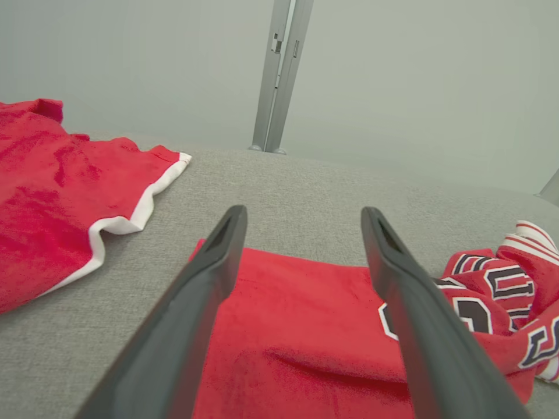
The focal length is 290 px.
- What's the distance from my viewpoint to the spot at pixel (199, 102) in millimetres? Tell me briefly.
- That's 663 mm.
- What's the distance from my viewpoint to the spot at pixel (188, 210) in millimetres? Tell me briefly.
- That's 276 mm.
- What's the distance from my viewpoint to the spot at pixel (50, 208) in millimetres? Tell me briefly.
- That's 206 mm.
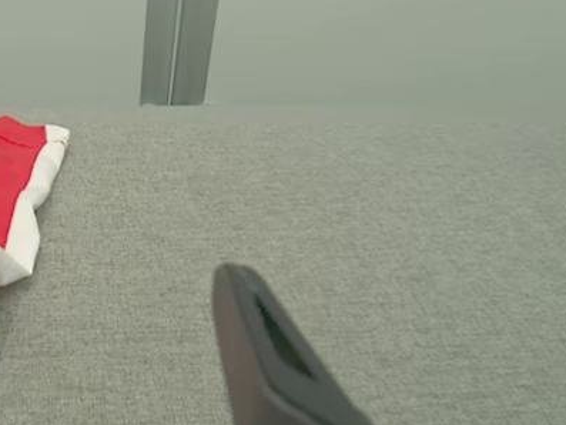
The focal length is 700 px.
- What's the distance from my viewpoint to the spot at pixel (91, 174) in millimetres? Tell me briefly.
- That's 347 mm.
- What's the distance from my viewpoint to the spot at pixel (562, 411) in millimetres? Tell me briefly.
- That's 267 mm.
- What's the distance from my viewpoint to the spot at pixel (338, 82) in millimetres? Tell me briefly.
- That's 835 mm.
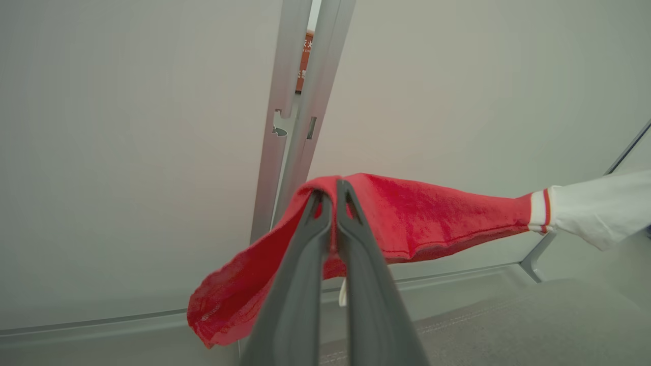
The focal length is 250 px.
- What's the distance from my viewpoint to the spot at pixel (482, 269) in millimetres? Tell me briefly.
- That's 788 mm.
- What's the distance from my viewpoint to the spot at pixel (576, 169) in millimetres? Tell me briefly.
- That's 647 mm.
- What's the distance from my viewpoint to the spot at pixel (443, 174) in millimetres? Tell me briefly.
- That's 492 mm.
